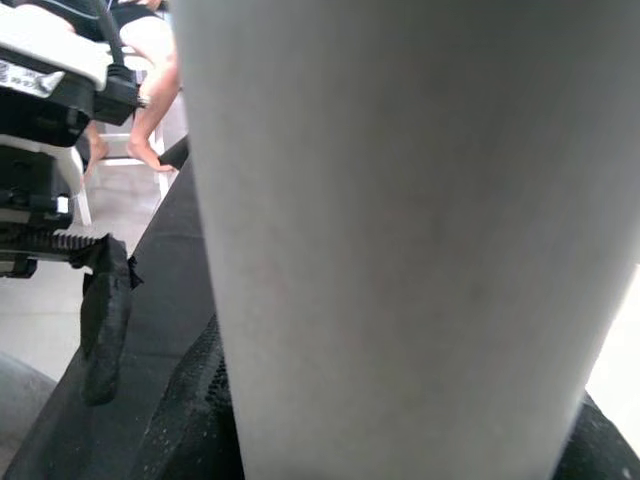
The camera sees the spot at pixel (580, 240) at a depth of 4.7 centimetres.
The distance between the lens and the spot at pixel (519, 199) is 4.4 centimetres.
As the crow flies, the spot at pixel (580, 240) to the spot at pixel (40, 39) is 15.7 centimetres.
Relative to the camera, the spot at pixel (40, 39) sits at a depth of 12.8 centimetres.
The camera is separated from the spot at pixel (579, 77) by 4.0 centimetres.
